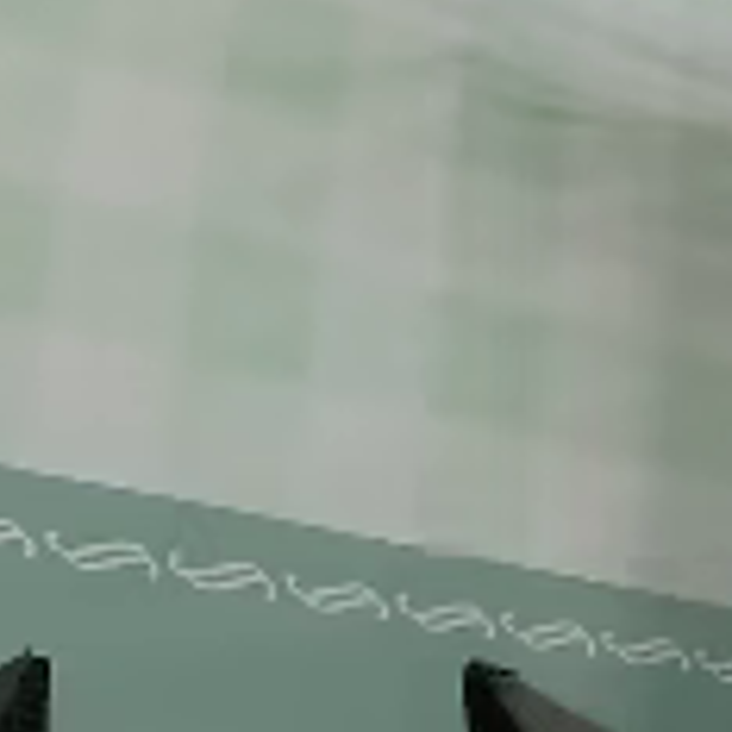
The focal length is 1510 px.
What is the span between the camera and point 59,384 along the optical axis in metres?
0.397

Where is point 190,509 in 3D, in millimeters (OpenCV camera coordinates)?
(-47, 39, 404)

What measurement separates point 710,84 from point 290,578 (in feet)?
0.744

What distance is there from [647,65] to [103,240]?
0.198 m

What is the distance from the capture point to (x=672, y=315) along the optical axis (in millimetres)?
487

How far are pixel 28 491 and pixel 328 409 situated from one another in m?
0.090

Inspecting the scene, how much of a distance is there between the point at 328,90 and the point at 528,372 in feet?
0.338

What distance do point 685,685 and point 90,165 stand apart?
23.5 cm

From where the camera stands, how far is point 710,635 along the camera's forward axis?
1.532ft

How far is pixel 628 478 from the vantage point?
466mm

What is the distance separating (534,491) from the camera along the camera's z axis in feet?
1.480

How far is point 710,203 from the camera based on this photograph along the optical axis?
1.651 ft

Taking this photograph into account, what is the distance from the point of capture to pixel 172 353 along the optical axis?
1.352ft

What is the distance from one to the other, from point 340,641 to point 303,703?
2.1cm

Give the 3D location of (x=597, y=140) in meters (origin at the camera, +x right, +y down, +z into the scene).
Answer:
(0.073, -0.071, 0.490)

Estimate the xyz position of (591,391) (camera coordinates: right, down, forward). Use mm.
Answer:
(69, 8, 467)

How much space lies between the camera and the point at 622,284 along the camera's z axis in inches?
18.94

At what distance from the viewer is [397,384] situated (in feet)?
1.442
